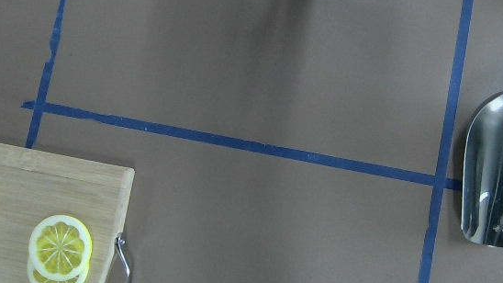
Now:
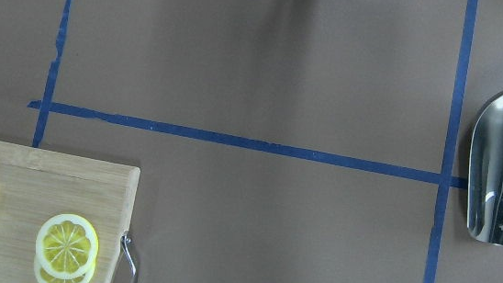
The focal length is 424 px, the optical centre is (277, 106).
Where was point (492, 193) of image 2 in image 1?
[486, 194]
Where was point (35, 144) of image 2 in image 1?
[28, 145]
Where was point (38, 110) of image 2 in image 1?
[31, 111]
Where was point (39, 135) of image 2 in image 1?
[33, 136]
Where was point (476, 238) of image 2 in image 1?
[470, 240]
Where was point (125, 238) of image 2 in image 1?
[119, 239]
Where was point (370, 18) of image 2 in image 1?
[365, 20]
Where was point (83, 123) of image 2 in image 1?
[77, 124]
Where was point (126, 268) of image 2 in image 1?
[119, 270]
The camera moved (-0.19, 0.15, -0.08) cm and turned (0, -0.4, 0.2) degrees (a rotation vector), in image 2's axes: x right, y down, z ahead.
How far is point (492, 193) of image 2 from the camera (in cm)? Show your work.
Same point in image 1: (486, 194)
Lens distortion: small
With the camera's turn undone = (486, 194) rotated by (0, 0.4, -0.2) degrees = (490, 194)
Shift in x = 490 - 492 = -2 px, too small to triangulate
Depth ≈ 37.4 cm
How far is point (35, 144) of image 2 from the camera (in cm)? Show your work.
Same point in image 1: (28, 145)
Lens distortion: small
With the camera's turn undone = (28, 145) rotated by (0, 0.4, -0.2) degrees = (32, 146)
Shift in x = 32 - 35 = -3 px, too small to triangulate
Depth ≈ 42.7 cm
